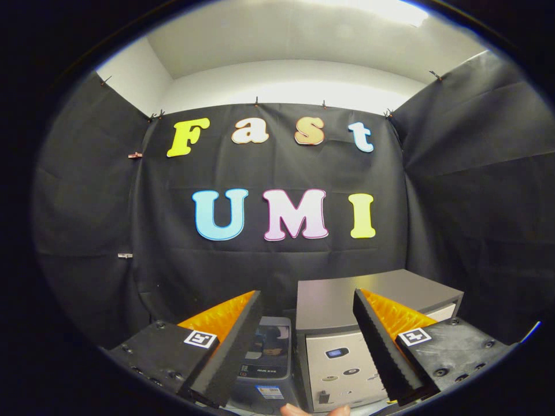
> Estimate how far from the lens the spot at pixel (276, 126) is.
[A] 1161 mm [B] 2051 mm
A
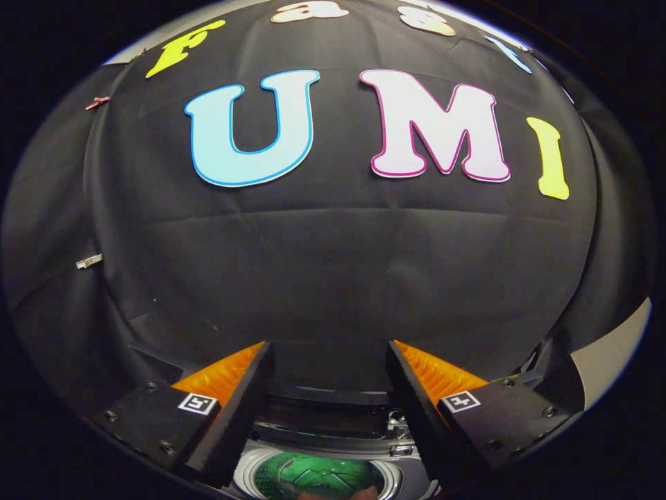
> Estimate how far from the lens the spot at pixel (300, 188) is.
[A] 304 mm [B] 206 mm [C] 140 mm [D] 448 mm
D
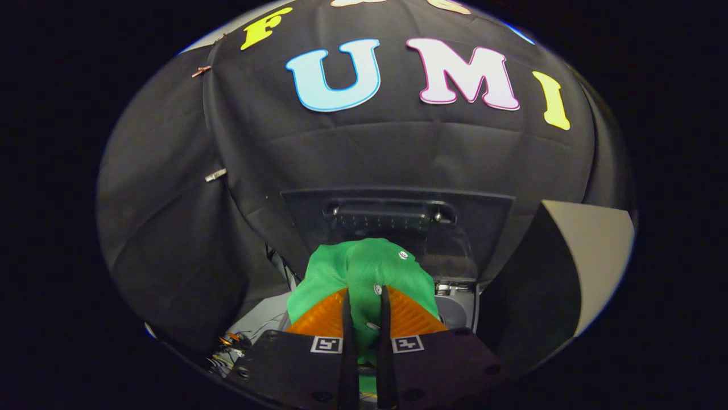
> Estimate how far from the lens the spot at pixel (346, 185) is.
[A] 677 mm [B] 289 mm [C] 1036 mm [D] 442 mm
A
